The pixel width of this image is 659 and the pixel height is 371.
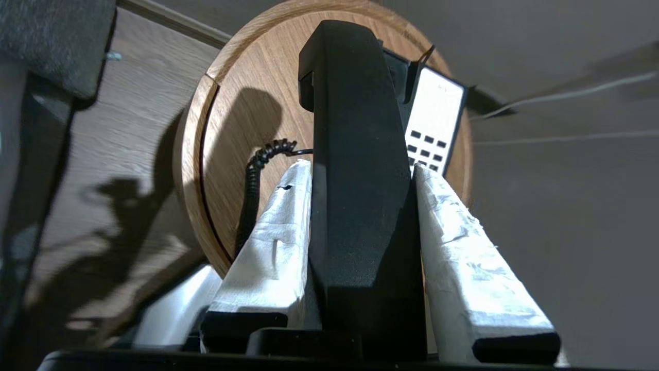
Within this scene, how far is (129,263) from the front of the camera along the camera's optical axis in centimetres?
85.8

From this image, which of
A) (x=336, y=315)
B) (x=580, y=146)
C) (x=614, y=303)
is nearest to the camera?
(x=336, y=315)

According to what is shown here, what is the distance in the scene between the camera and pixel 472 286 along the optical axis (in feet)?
0.24

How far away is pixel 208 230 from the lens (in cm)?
33.9

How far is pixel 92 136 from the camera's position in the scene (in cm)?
78.0

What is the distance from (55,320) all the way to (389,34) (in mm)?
971

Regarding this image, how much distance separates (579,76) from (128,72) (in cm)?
100.0

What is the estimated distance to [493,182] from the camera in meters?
1.10

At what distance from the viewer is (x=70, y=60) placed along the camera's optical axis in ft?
1.59

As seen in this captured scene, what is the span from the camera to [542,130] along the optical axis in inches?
38.82

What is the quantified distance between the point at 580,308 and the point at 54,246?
127.3 centimetres

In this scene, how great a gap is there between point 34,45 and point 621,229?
3.669 feet

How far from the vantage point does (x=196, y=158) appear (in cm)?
32.8

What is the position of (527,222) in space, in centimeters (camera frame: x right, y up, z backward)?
(57.5, -9.4, -97.2)

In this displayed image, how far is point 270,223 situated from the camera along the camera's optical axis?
0.09 m

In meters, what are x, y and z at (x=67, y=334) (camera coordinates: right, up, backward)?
(-0.648, -0.354, -0.810)

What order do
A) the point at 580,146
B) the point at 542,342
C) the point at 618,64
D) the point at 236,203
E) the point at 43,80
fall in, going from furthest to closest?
the point at 580,146 > the point at 618,64 > the point at 43,80 > the point at 236,203 > the point at 542,342

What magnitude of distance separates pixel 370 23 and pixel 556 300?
85.5 centimetres

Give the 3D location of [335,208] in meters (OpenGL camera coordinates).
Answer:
(0.001, -0.006, -0.103)

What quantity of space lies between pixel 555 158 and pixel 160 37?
1.10 meters

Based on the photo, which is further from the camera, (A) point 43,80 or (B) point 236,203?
(A) point 43,80

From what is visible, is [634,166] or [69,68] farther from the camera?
[634,166]

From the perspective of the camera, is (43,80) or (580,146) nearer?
(43,80)
